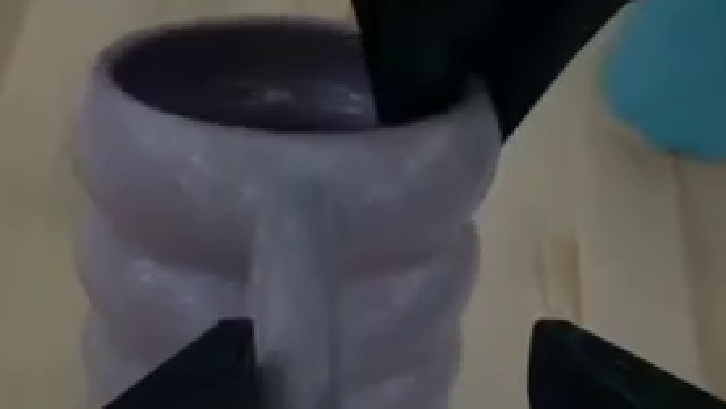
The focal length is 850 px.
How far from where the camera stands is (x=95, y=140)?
133 millimetres

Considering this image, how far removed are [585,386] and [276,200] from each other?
5.5 cm

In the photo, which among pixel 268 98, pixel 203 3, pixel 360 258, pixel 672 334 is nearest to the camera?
pixel 360 258

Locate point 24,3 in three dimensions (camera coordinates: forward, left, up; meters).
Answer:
(0.316, 0.128, 0.076)

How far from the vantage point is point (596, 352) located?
95 mm

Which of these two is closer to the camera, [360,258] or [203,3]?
[360,258]

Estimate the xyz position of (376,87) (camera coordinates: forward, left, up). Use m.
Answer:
(0.154, -0.002, 0.021)

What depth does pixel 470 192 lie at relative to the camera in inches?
5.72

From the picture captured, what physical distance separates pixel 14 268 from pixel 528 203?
0.179 m

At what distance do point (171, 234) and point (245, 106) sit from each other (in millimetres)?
46

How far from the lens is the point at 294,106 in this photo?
0.172 metres

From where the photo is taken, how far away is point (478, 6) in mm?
144

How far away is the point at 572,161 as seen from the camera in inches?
13.25

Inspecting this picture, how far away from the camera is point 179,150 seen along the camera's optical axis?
126 millimetres

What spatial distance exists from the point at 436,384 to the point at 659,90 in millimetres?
218

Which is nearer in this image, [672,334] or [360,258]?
[360,258]

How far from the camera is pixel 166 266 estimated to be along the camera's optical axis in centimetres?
13.6

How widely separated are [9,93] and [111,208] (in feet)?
0.581

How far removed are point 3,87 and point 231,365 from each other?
0.234 metres

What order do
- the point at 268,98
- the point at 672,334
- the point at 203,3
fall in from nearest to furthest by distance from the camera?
the point at 268,98
the point at 672,334
the point at 203,3

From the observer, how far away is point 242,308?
0.132m

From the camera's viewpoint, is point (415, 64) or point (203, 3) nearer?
point (415, 64)

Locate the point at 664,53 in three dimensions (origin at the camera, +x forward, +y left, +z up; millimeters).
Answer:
(330, -115, 58)
